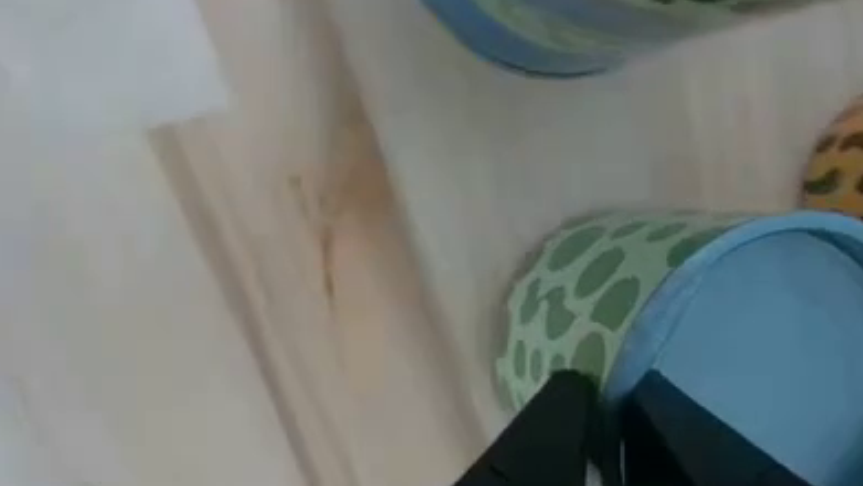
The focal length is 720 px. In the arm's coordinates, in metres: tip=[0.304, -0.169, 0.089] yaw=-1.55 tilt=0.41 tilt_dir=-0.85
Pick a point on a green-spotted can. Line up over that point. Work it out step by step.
Green-spotted can: pixel (791, 378)
Where the gripper would land: (519, 354)
Offset right in the image ≈ 0.034 m
Offset up in the image ≈ 0.001 m
Image right, in the arm's axes = (cos(yaw), sin(yaw)) = (cos(-1.55), sin(-1.55)) = (0.021, -1.000)
Image up, in the arm's axes = (-sin(yaw), cos(yaw)) = (1.000, 0.021)
Move = offset right × image right + offset up × image up = 0.034 × (0.021, -1.000) + 0.001 × (1.000, 0.021) = (0.002, -0.034) m
Goal = tip + move = (0.304, -0.169) + (0.002, -0.034) = (0.306, -0.203) m
Distance to move = √(0.002² + (-0.034)²) = 0.034 m
Lined up already (within 0.02 m)? 0.034 ≥ 0.02, so no
